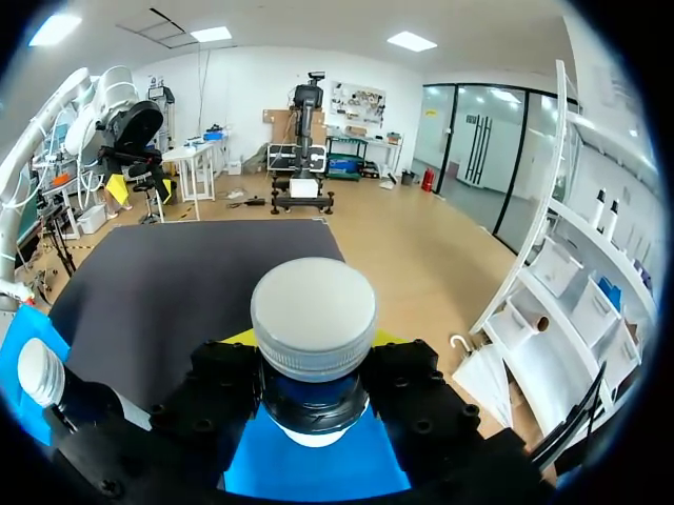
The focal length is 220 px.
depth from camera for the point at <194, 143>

Maybe 190.2cm.

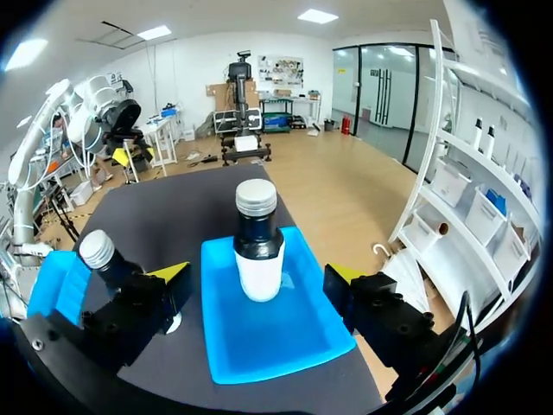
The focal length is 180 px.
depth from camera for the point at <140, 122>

Maybe 323.2cm.

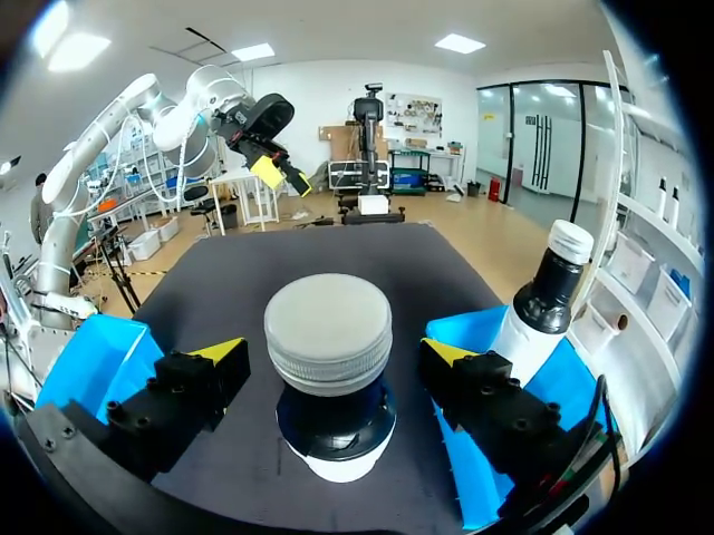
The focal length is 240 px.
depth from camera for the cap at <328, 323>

Maybe 6.5cm.

